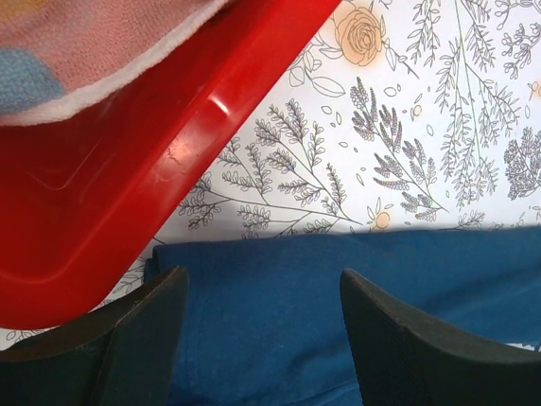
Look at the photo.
Compared to the blue cloth @ (264, 376), which way vertically is the fabric @ (47, 59) in the image, down or up?
=> up
Looking across the image horizontally, which side of the fabric @ (47, 59) are the gripper fingers on?
=> right
Does sliding the blue cloth @ (264, 376) across to the red tray @ (80, 165) bring it closer to the camera or take it farther from the camera?
=> closer
From the camera's view, to reach the blue cloth @ (264, 376), which way must the red tray @ (80, 165) travel horizontally?
=> right
would the fabric @ (47, 59) travel farther from the camera or closer to it on its way to the blue cloth @ (264, 376)?
=> farther
In this photo, would you say the blue cloth @ (264, 376) is down or up from the red tray @ (80, 165)?
=> down
